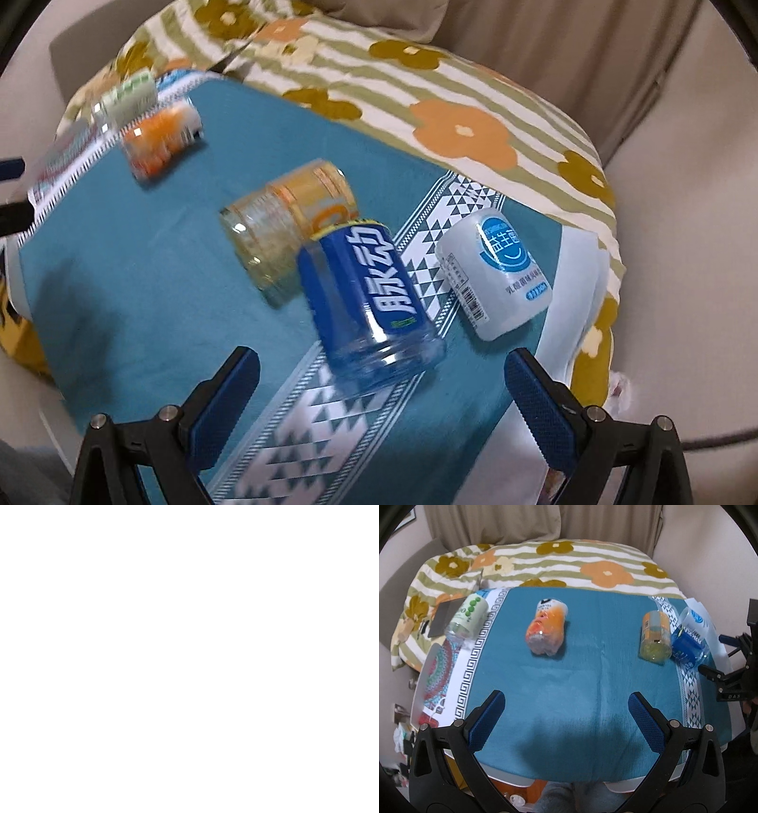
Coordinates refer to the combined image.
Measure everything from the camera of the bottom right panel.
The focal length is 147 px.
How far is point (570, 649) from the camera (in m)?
0.255
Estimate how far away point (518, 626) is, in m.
0.283
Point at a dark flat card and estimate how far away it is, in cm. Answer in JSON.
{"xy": [443, 617], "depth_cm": 54.1}
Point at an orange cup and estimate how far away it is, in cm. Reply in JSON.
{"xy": [546, 630], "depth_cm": 20.6}
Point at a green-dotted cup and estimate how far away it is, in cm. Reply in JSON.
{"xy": [466, 616], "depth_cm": 23.1}
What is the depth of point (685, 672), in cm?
22.7
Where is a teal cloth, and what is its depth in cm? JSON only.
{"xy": [568, 682], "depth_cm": 22.5}
